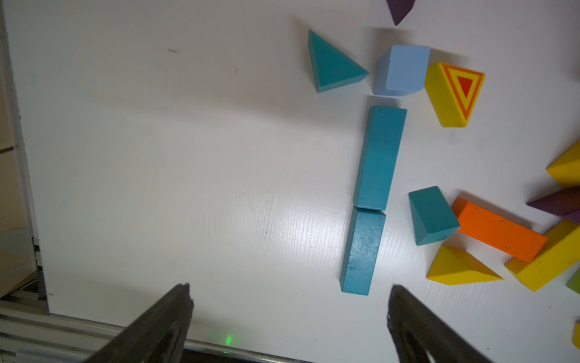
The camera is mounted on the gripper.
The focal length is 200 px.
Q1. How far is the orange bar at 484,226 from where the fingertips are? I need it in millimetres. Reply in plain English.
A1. Distance from the claw tips to the orange bar at 484,226 is estimated at 215 mm.

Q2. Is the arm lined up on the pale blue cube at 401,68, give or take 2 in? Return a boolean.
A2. False

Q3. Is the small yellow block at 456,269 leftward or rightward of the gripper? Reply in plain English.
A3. From the hand's current position, the small yellow block at 456,269 is to the right.

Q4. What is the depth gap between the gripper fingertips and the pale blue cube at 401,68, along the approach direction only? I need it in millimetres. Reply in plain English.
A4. Only counting the approach direction, the pale blue cube at 401,68 is forward of the fingertip plane by 115 mm.

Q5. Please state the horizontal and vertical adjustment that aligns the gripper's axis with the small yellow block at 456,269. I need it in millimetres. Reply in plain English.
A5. In the tool frame, pointing the fingers straight at the small yellow block at 456,269 calls for a shift of 161 mm right and 71 mm down.

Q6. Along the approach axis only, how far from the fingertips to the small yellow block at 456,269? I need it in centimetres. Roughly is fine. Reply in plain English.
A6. The gripper's remaining advance to be level with the small yellow block at 456,269 is 8 cm.

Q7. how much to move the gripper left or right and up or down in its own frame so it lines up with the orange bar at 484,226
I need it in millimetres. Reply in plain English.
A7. To center the orange bar at 484,226 on the tool axis, the gripper moves 190 mm right and 37 mm down.

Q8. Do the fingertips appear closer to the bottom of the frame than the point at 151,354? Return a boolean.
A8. False.

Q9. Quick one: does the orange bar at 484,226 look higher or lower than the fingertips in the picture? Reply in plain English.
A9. In the picture, the orange bar at 484,226 appears higher than the fingertips.

